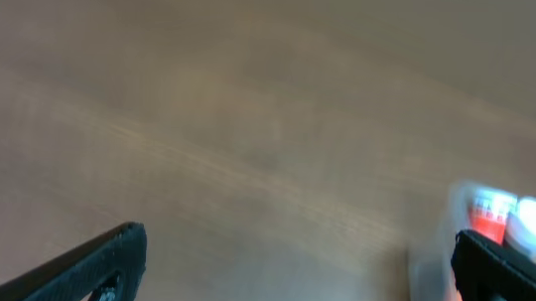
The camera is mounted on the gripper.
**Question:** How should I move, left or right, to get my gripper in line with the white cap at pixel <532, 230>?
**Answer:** right

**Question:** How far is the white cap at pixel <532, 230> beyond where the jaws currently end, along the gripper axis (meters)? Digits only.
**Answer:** 0.10

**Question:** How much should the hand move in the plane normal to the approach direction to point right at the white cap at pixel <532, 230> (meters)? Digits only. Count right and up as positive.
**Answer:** [0.17, -0.10]

